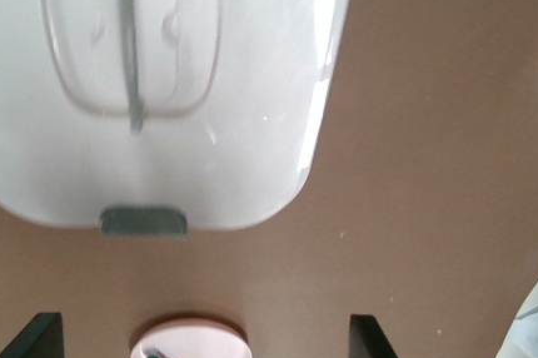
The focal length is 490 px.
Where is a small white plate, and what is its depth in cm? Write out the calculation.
Location: (212, 356)
Edge pixels: (130, 356), (250, 356)
Span in pixels = 250 - 130 = 120 px
Actual span: about 17.8 cm
Depth = focal length * actual span / span in pixels = 490 * 17.8 / 120 = 72.7 cm
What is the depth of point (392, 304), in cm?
69.1
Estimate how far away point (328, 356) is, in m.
0.764
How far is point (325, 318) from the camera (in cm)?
70.2
